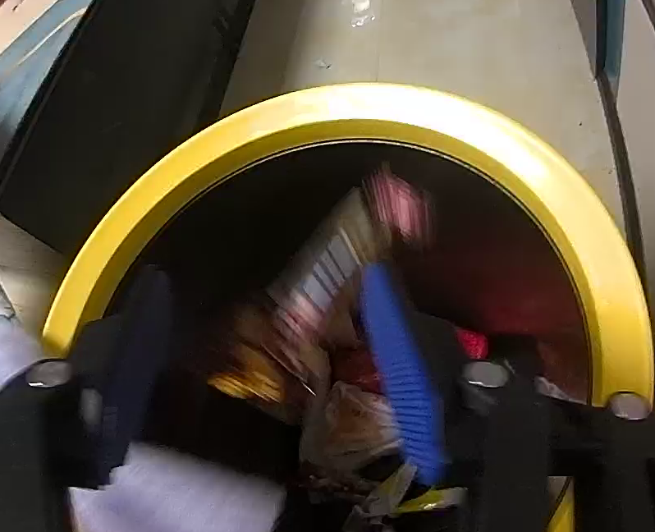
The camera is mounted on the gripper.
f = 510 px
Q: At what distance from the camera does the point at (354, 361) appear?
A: Estimated at 39.3 centimetres.
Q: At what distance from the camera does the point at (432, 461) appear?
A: Estimated at 7.3 centimetres.
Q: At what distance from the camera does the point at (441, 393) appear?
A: Estimated at 8.0 centimetres.
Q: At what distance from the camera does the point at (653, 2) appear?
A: Estimated at 27.6 centimetres.
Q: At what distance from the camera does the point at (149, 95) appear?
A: Estimated at 78.8 centimetres.
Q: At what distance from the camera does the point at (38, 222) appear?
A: Estimated at 58.0 centimetres.
